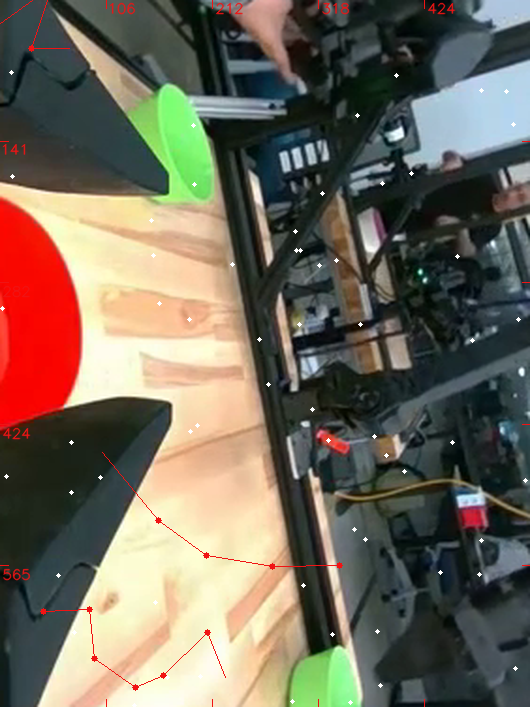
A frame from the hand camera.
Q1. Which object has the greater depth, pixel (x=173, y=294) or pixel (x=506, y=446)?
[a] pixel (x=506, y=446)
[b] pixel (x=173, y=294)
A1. a

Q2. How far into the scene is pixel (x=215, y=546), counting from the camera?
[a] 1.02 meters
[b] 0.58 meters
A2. b

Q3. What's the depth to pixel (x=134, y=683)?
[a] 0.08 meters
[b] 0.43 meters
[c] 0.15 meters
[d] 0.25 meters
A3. b

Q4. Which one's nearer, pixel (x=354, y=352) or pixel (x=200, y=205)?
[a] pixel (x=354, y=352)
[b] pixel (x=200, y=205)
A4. b

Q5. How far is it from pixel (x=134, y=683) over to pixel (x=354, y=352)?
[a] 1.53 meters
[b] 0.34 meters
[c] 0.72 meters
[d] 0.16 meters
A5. a

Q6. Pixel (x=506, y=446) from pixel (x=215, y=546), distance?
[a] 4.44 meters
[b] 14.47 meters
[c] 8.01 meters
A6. a

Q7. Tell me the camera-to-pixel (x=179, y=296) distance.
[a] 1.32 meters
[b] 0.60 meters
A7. b

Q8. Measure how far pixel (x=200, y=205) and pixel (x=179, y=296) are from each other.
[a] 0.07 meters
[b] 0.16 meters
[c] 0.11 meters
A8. b

